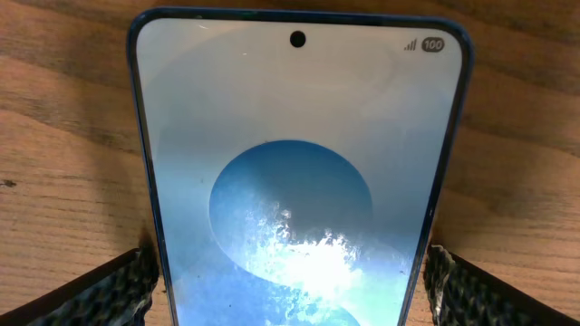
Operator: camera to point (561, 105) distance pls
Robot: Roughly 0.074 metres.
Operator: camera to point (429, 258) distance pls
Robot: Roughly 0.094 metres.
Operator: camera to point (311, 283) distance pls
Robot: Roughly 0.086 metres.
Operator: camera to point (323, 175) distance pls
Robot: Roughly 0.074 metres.
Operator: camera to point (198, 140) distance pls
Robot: Roughly 0.073 metres.
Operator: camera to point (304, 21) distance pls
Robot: Roughly 0.063 metres.
